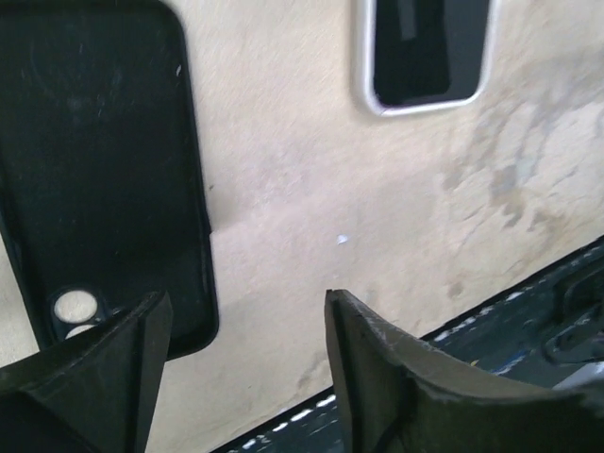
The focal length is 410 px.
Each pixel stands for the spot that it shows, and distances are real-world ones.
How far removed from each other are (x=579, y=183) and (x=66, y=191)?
0.333m

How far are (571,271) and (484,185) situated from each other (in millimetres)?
140

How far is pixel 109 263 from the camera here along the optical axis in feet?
0.540

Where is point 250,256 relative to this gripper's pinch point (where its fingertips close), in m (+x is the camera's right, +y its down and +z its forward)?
(-0.006, -0.012, 0.052)

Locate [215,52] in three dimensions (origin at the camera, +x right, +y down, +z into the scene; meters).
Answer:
(-0.035, -0.070, 0.161)

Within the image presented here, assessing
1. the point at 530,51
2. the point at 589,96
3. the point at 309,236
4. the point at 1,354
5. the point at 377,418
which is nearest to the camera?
the point at 377,418

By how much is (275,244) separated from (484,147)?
14.3 centimetres

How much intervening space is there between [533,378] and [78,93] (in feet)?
1.290

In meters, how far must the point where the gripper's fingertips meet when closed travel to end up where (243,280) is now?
0.056

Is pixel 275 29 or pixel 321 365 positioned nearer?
pixel 275 29

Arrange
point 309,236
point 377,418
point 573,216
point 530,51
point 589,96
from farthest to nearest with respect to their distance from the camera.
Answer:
1. point 573,216
2. point 589,96
3. point 530,51
4. point 309,236
5. point 377,418

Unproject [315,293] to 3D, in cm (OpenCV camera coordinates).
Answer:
(0.7, 3.7, 22.6)

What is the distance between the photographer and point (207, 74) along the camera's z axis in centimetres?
16.2

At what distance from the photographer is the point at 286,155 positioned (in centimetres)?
19.0

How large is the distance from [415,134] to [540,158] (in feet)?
0.363

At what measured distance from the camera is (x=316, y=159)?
19.9 cm

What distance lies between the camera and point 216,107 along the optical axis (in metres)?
0.168

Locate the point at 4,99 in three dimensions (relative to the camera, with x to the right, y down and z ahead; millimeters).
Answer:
(-102, -43, 130)

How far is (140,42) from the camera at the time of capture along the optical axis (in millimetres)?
143

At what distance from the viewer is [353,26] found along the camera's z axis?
186mm

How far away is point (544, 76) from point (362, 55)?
0.139 meters

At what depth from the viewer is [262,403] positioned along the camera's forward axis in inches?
9.22

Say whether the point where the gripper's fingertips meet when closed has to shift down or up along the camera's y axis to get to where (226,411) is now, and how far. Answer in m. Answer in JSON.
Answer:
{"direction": "down", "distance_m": 0.078}

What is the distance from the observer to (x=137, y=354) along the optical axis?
0.355 ft

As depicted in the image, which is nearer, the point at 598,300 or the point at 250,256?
the point at 250,256

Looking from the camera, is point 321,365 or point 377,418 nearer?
point 377,418

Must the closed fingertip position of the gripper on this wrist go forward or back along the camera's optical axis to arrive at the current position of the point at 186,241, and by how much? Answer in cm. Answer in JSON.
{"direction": "forward", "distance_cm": 2.9}
